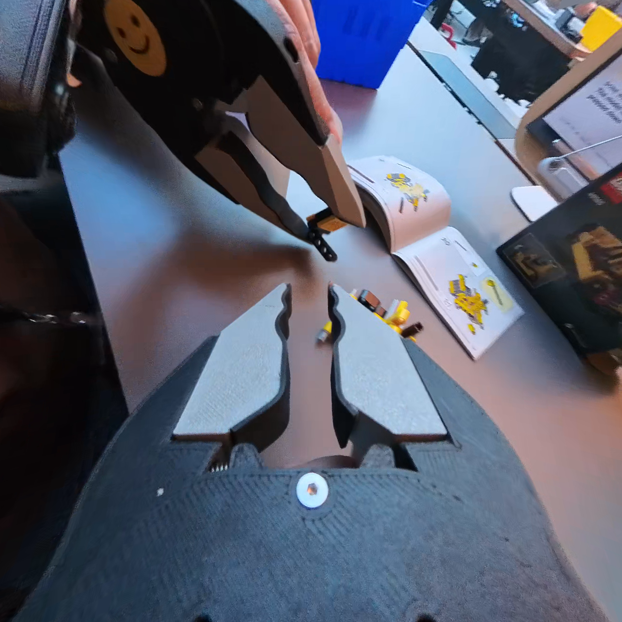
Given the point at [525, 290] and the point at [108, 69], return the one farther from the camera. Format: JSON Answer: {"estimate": "point at [525, 290]"}
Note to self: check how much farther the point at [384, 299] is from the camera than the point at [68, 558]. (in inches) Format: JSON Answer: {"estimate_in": 7.1}
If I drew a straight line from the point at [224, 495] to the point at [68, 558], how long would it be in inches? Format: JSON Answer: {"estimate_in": 1.0}
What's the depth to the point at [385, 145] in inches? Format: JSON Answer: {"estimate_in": 13.1}
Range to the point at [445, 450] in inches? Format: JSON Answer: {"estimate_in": 2.4}
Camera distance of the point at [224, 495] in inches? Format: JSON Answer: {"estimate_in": 1.9}
